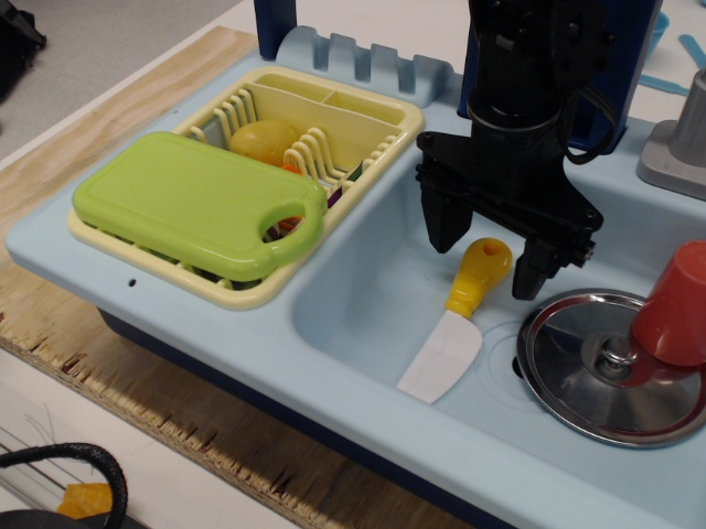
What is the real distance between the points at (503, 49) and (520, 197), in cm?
7.5
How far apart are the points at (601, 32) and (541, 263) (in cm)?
10.8
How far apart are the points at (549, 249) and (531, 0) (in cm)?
12.2
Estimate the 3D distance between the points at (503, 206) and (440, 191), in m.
0.033
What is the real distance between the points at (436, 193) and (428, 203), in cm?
1.1
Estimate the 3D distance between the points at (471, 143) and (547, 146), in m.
0.035
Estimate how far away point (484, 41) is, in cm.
26.7
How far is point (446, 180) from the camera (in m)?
0.346
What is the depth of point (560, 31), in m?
0.239
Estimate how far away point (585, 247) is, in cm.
31.3
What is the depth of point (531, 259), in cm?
32.3
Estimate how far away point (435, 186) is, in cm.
34.3
